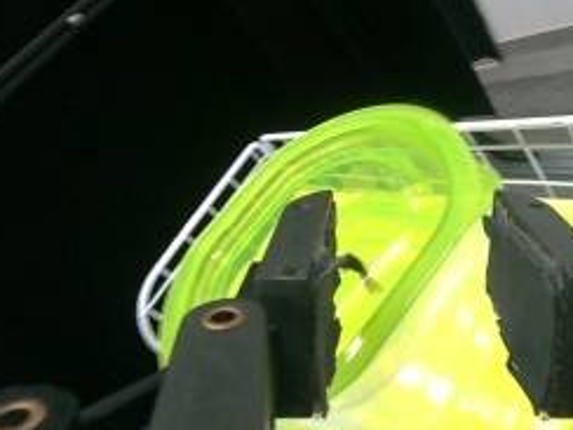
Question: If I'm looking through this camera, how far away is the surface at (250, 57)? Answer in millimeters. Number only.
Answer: 1319

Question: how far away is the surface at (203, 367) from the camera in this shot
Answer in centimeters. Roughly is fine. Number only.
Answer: 6

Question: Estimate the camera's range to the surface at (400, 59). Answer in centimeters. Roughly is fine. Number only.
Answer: 142

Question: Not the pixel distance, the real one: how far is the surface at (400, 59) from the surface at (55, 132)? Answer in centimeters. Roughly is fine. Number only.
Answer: 89

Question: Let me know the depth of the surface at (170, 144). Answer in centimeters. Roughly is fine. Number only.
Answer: 124

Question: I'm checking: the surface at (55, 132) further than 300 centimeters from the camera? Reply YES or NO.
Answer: NO

